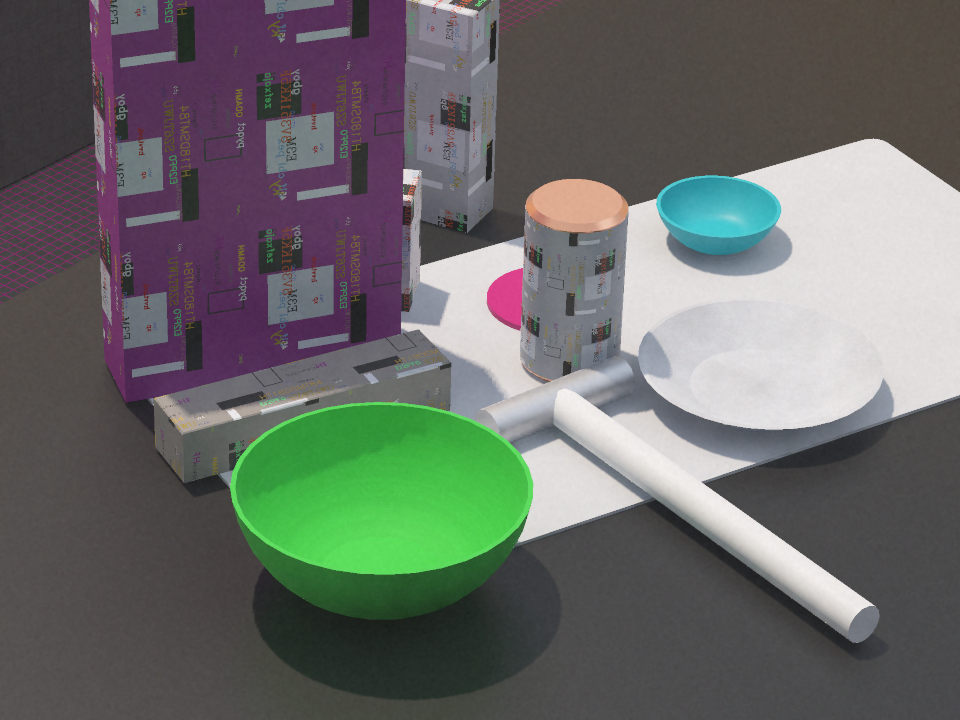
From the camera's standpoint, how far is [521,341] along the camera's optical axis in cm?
209.7

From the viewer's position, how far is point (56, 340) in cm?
212.2

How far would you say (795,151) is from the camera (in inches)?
93.36

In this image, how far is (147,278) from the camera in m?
2.013

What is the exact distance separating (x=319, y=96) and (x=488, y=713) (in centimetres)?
42.1

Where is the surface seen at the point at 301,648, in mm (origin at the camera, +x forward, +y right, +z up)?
(1847, -103, -167)

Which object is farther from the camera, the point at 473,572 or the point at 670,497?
the point at 670,497

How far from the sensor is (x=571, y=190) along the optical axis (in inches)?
81.04

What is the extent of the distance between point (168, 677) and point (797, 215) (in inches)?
26.70

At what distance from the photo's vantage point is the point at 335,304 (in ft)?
6.802

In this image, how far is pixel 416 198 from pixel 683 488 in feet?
1.024

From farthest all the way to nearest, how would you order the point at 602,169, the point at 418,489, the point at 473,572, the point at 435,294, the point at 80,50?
the point at 80,50, the point at 602,169, the point at 435,294, the point at 418,489, the point at 473,572

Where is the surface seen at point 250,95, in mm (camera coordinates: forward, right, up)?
(1970, -141, 163)

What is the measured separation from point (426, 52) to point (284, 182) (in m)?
0.227

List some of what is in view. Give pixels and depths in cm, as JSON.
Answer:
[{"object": "can", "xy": [572, 277], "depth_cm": 203.9}, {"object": "bowl", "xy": [381, 506], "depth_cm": 194.4}]

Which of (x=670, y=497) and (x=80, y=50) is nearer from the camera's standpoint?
(x=670, y=497)

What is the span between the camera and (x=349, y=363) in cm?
203.3

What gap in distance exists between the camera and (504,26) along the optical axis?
4221 millimetres
